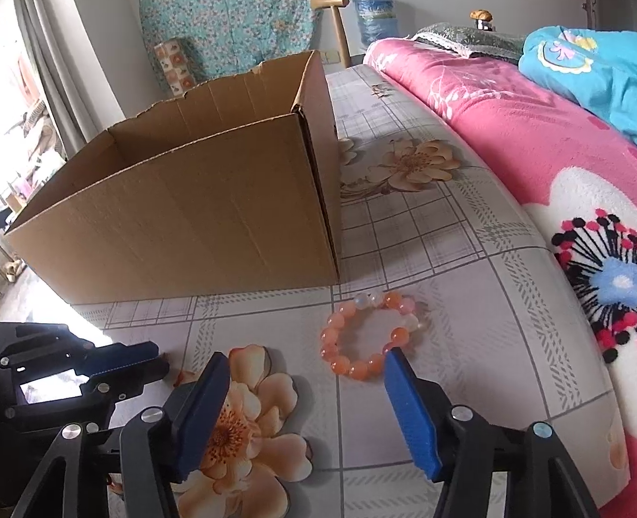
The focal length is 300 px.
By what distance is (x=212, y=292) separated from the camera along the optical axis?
0.202 metres

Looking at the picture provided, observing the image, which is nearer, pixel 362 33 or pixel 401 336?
pixel 401 336

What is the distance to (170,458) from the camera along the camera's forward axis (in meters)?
0.055

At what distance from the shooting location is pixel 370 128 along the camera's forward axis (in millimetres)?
329

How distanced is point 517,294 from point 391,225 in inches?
4.02

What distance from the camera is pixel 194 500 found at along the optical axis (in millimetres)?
107

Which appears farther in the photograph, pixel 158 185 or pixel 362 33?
pixel 362 33

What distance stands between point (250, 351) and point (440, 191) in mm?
176

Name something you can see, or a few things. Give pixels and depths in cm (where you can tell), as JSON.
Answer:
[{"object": "floral tablecloth", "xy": [453, 263], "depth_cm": 16.5}, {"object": "orange bead bracelet", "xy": [369, 334]}, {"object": "pink flowered blanket", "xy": [599, 254]}, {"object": "cardboard box", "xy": [192, 225], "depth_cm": 15.1}]

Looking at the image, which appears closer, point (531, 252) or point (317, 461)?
point (317, 461)

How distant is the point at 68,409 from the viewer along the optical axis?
0.303ft

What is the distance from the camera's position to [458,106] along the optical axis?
0.315m

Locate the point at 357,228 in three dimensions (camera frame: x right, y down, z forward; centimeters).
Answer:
(2.9, -2.3, 22.0)

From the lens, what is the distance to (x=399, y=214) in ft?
0.703

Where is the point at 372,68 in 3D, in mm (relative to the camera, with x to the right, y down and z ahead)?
(128, -438, 573)

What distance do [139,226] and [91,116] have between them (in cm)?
195.1

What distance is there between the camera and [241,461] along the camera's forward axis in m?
0.123

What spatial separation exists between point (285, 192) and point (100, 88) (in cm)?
192.0
